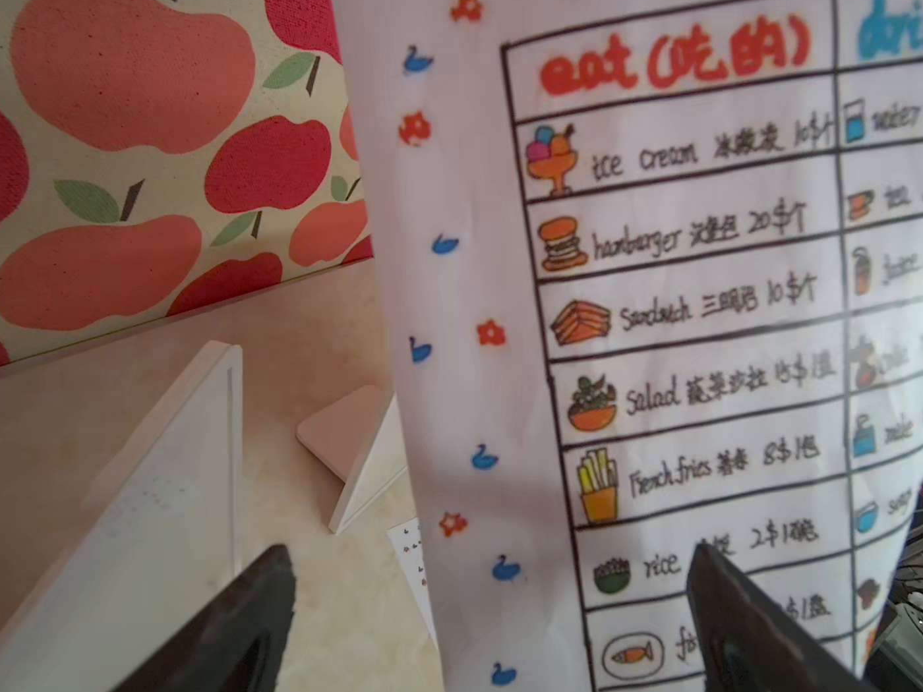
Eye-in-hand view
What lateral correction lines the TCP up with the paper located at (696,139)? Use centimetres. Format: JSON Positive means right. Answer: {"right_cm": 4.5}
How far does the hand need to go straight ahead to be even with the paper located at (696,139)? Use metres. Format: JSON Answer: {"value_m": 0.042}
